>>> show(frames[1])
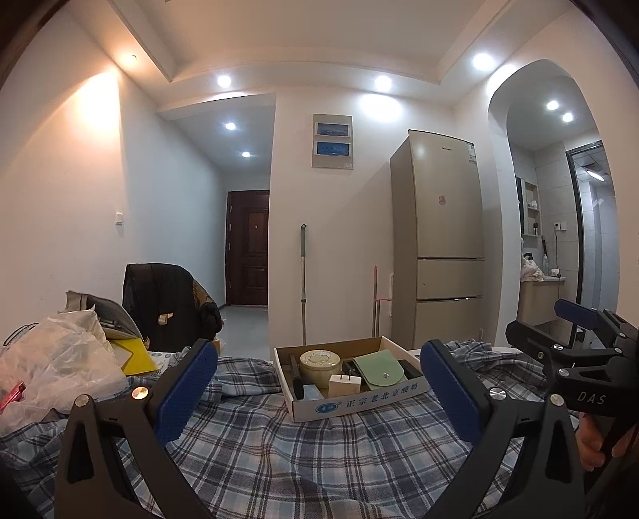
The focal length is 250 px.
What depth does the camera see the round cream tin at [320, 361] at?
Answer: Looks like 0.39 m.
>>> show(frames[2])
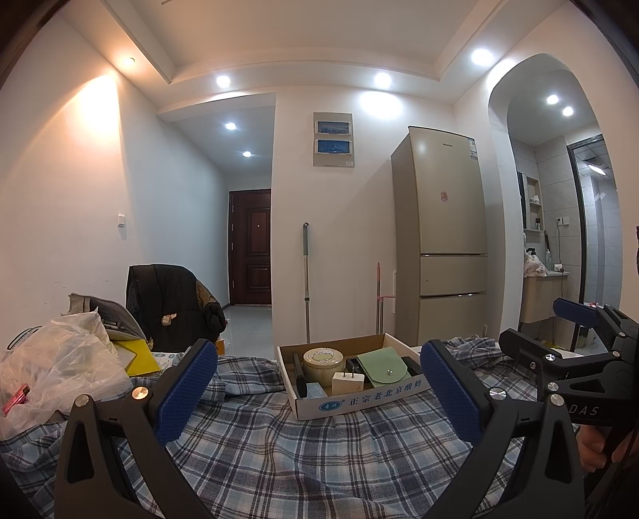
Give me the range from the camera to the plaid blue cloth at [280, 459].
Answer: 0.20 m, roughly.
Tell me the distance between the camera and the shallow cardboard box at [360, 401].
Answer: Roughly 0.31 m.
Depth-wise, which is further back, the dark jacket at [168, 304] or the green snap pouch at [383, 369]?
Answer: The more distant is the dark jacket.
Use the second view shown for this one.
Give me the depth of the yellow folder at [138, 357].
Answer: Roughly 0.35 m from the viewpoint.
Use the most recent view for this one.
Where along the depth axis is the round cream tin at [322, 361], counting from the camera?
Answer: Depth: 0.39 m.
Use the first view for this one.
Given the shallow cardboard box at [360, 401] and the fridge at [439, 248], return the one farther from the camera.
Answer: That would be the fridge.
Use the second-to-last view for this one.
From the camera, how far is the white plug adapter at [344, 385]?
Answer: Depth: 0.32 m.
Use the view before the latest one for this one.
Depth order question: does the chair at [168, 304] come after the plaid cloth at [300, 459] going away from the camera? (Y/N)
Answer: Y
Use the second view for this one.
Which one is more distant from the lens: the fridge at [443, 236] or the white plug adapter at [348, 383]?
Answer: The fridge.
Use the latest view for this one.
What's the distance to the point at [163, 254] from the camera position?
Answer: Its depth is about 2.24 m.
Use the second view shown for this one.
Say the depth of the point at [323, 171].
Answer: It's about 1.79 m away.
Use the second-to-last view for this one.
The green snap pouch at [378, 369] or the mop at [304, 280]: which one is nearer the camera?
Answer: The green snap pouch, I think.
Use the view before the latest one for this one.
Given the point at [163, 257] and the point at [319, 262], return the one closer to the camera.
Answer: The point at [319, 262] sits closer.
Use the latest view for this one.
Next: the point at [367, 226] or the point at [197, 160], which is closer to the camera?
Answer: The point at [367, 226] is closest.
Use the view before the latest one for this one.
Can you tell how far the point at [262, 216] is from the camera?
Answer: Depth: 4.38 m.
